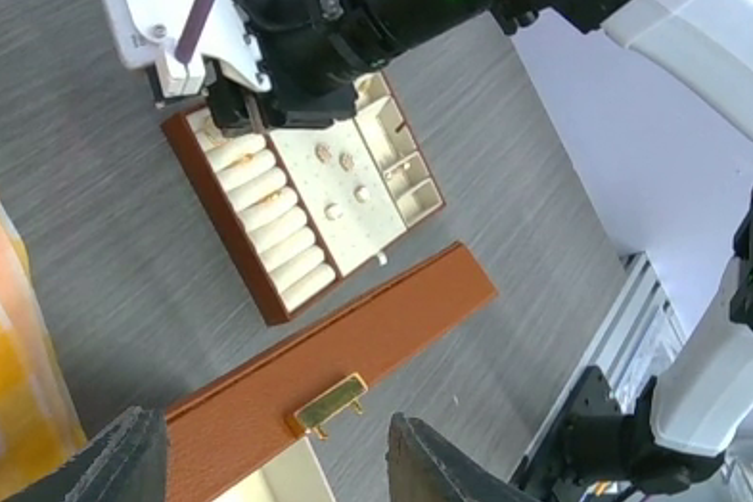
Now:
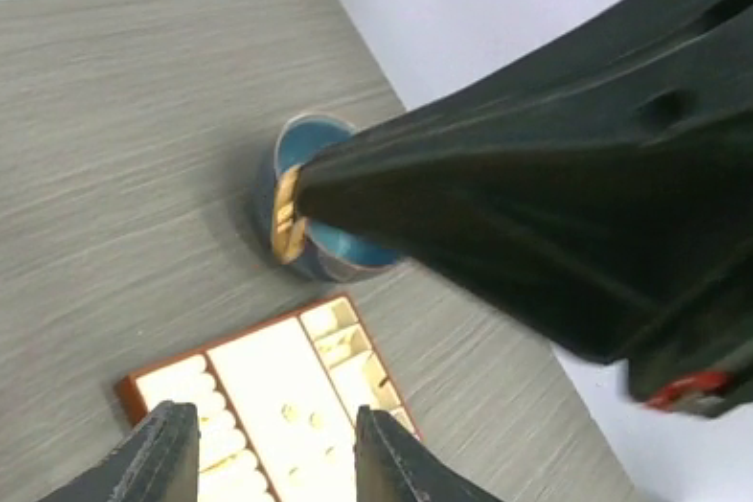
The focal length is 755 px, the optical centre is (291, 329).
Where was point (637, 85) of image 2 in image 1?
out of view
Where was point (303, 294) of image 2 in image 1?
hidden
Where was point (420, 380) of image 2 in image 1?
[430, 127]
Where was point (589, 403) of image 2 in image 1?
[571, 155]
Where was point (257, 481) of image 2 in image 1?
[298, 216]
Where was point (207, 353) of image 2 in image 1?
hidden
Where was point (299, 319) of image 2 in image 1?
hidden
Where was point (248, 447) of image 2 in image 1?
[288, 184]
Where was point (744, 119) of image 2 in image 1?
moved
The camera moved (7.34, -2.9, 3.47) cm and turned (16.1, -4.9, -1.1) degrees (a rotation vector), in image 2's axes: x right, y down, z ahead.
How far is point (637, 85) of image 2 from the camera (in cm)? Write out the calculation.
Match in image 1: out of view, so can't triangulate
Estimated depth ~ 12.2 cm
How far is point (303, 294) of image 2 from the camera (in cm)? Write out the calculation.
Match in image 1: hidden, so can't triangulate
Estimated depth ~ 61.2 cm
